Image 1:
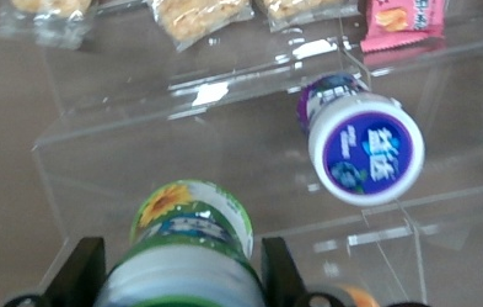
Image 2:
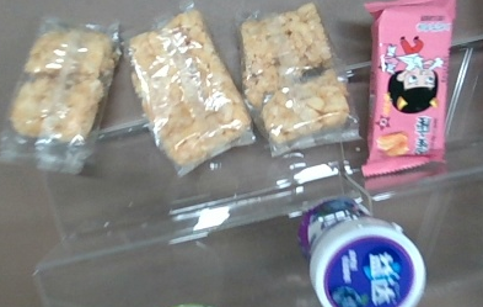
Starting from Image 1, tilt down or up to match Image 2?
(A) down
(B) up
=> (B)
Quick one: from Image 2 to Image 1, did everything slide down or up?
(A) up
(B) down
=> (A)
